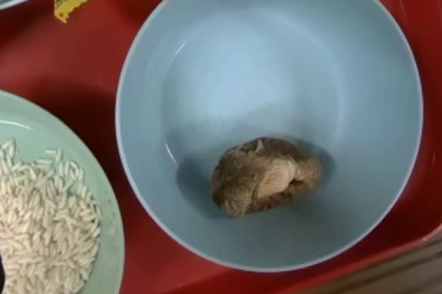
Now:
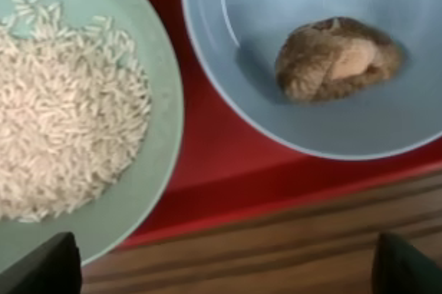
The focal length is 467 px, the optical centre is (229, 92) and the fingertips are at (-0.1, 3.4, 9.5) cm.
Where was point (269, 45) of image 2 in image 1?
[204, 165]
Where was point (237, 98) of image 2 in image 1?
[172, 223]
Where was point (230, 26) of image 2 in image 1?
[169, 150]
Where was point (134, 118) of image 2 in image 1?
[85, 242]
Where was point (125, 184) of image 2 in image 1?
out of view
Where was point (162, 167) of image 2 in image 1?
[112, 286]
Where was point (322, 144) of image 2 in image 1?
[253, 257]
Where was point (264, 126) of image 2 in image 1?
[198, 248]
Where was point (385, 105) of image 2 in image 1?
[313, 212]
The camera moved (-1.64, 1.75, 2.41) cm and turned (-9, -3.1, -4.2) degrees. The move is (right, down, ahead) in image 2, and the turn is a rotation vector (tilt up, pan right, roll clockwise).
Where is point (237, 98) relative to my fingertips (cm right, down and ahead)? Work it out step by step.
In image 1: (172, 223)
Lens distortion: small
Without the rotation = (172, 223) rotated by (9, 3.1, 4.2) degrees = (192, 143)
Parallax in x = 192 - 237 = -45 px
Pixels from centre = 192 - 229 = -37 px
Depth = (focal length · move right - pixels from centre · move ahead) / parallax = (467 · (-1.64) - (-37) · 2.41) / (-45) = (-765.88 - (-89.17)) / (-45) = -676.71 / (-45) = 15.0 cm
Right of the camera = (x - centre x) · depth / focal length = (237 - 229) · 15.0 / 467 = 0.3 cm
Down from the camera = (y - centre y) · depth / focal length = (98 - 92) · 15.0 / 467 = 0.2 cm
From the fingertips = (right, down, depth) - fingertips = (0.3, 0.2, 15.0) - (-0.1, 3.4, 9.5) = (0.4, -3.2, 5.5) cm
If I closed now, would that point be between the fingertips? no
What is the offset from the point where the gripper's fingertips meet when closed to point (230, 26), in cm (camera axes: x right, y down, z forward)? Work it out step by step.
In image 1: (169, 150)
Lens distortion: small
Without the rotation = (169, 150) rotated by (9, 3.1, 4.2) degrees = (194, 73)
Parallax in y = 73 - 26 = 47 px
Pixels from centre = 73 - 92 = -19 px
Depth = (focal length · move down - pixels from centre · move ahead) / parallax = (467 · 1.75 - (-19) · 2.41) / 47 = (817.25 - (-45.79)) / 47 = 863.04 / 47 = 18.4 cm
Right of the camera = (x - centre x) · depth / focal length = (230 - 229) · 18.4 / 467 = 0.0 cm
Down from the camera = (y - centre y) · depth / focal length = (26 - 92) · 18.4 / 467 = -2.6 cm
From the fingertips = (right, down, depth) - fingertips = (0.0, -2.6, 18.4) - (-0.1, 3.4, 9.5) = (0.1, -6.0, 8.9) cm
If I closed now, would that point be between the fingertips? no
